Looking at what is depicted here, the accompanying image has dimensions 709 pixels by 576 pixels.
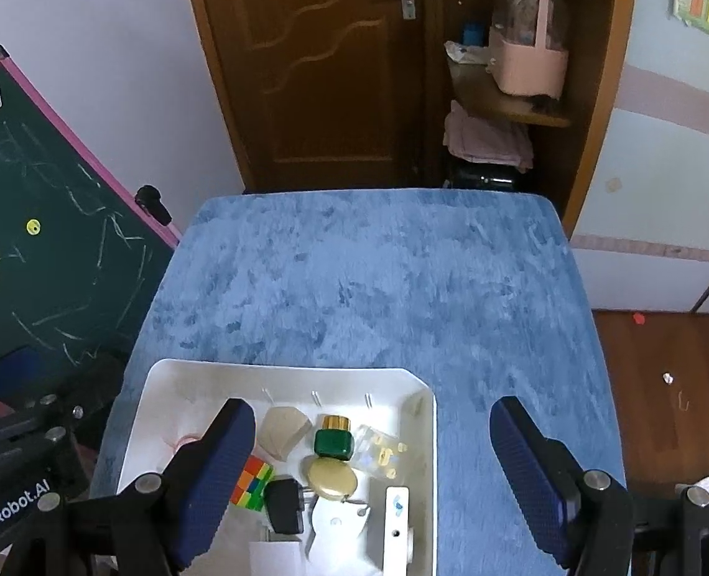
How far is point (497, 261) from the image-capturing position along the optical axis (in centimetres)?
53.9

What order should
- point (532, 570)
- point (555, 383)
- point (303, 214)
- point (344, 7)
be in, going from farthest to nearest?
point (344, 7), point (303, 214), point (555, 383), point (532, 570)

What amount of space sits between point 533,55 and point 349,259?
0.70m

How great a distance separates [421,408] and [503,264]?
0.26 meters

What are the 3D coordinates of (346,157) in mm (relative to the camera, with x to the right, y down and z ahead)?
(-40, -564, 1596)

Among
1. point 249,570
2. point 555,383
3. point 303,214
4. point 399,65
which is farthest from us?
point 399,65

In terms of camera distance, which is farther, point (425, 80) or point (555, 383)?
point (425, 80)

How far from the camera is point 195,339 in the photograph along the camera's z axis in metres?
0.51

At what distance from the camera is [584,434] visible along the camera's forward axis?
36.0cm

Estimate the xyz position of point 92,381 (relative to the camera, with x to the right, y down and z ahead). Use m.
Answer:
(-0.104, 0.036, 0.123)

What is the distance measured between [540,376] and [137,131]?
1.21m

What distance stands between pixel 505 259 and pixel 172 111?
1.19 m

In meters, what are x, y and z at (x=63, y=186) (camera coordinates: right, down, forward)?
(-0.552, -0.196, 0.553)

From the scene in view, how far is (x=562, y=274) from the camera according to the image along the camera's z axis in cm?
50.9

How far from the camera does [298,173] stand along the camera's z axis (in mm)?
1690

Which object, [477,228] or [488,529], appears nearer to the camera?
[488,529]

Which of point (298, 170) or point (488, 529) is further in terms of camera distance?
point (298, 170)

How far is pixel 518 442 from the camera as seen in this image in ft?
0.29

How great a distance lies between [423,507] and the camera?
12.96 inches

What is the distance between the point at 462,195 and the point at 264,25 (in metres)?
1.10

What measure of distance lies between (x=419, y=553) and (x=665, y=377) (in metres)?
1.25

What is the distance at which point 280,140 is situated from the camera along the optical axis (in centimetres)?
156.4

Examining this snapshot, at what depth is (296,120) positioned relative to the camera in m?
1.48
